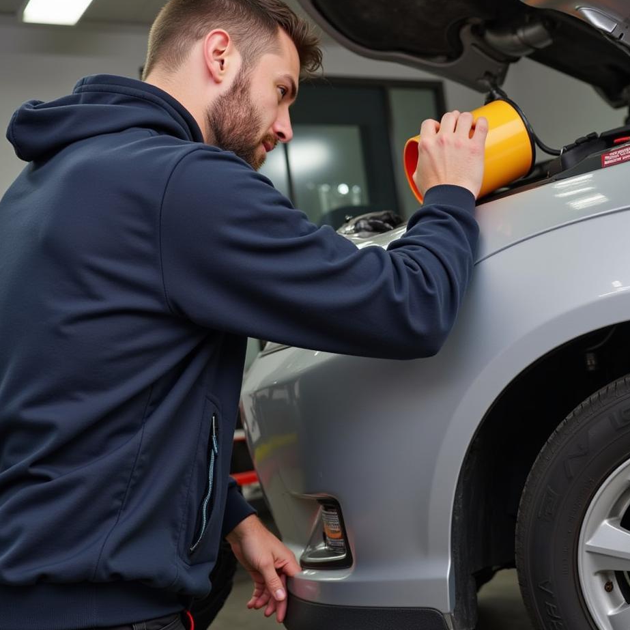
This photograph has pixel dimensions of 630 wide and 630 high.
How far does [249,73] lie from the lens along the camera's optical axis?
1490 millimetres

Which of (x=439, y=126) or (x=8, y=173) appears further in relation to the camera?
(x=8, y=173)

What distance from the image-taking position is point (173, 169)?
1.19 m

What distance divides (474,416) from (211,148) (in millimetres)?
615

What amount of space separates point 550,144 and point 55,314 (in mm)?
8054

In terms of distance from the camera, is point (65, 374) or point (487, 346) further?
point (487, 346)

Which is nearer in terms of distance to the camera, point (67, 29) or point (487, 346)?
point (487, 346)

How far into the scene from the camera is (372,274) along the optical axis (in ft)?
4.03

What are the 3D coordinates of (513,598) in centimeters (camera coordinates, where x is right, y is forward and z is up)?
(66, 290, -95)

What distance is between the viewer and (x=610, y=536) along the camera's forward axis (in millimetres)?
1339

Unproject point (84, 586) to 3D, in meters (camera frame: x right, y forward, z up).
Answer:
(-0.32, 1.20, -0.38)

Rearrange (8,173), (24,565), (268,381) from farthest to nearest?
(8,173), (268,381), (24,565)

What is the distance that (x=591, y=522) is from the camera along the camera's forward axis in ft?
4.45

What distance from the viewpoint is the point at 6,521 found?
118 cm

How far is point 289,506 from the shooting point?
1855 millimetres

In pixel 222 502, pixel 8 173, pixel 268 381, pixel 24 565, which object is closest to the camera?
pixel 24 565

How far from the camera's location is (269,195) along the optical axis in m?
1.23

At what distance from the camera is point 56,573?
1.15 meters

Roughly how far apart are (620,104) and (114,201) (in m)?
2.04

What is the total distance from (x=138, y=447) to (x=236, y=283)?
267mm

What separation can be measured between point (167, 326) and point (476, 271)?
0.54 meters

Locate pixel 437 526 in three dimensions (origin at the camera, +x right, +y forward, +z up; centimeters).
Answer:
(21, 152, -37)

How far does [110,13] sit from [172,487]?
6739 millimetres
